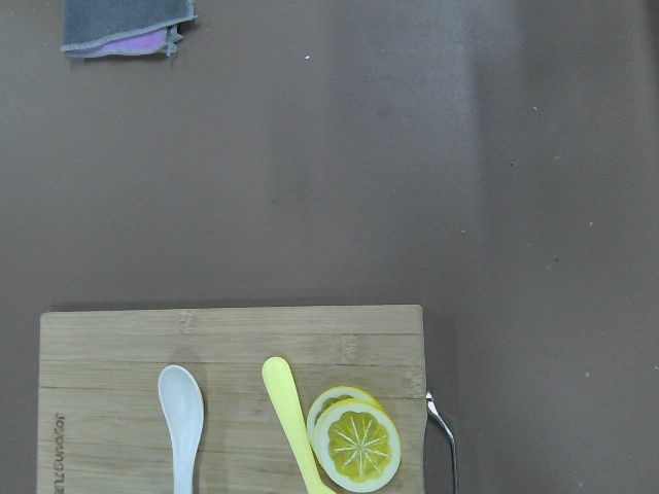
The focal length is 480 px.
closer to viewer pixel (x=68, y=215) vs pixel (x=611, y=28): Pixel (x=611, y=28).
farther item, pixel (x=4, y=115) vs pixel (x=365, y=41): Pixel (x=4, y=115).
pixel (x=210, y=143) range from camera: 16.1 inches.
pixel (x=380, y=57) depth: 15.0 inches.
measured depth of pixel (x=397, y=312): 13.5 inches.
